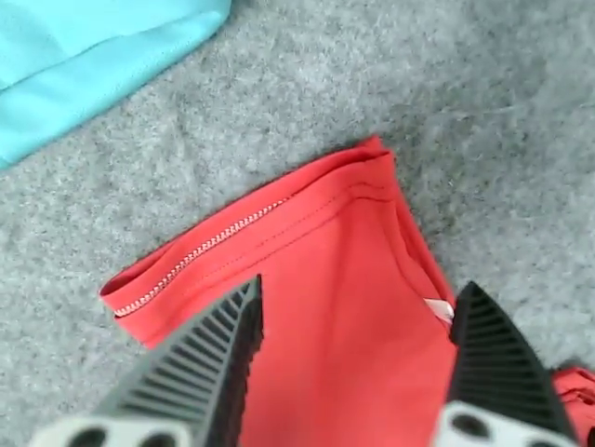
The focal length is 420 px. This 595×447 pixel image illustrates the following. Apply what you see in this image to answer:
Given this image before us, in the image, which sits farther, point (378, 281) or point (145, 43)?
point (378, 281)

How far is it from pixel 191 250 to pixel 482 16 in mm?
155

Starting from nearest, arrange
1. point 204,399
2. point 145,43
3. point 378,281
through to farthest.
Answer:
point 204,399 < point 145,43 < point 378,281

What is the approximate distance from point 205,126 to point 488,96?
0.385 feet

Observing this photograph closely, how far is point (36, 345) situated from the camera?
223mm

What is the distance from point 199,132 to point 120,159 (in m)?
0.035

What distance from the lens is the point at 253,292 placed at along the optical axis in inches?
4.69

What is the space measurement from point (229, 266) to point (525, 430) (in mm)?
150

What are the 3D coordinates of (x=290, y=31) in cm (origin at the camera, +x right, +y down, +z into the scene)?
(0.1, -7.0, 15.8)

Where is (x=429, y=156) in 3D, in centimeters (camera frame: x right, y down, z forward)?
(6.2, -2.8, 18.9)

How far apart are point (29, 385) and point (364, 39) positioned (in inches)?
9.82

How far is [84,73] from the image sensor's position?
6.10 inches

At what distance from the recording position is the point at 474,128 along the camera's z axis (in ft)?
0.603

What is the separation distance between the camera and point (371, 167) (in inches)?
7.13

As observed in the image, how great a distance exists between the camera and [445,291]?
0.211 meters

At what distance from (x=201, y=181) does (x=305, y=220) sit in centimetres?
4.9

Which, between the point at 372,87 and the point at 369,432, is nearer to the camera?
the point at 372,87

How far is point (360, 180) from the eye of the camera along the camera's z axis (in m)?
0.183

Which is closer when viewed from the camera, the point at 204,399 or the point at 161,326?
the point at 204,399

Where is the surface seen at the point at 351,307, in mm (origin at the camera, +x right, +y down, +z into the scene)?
(32, 45, 216)

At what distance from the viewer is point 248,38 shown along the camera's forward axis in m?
0.157

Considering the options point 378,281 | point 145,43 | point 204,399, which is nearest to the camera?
point 204,399

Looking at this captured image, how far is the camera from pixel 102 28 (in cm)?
14.8
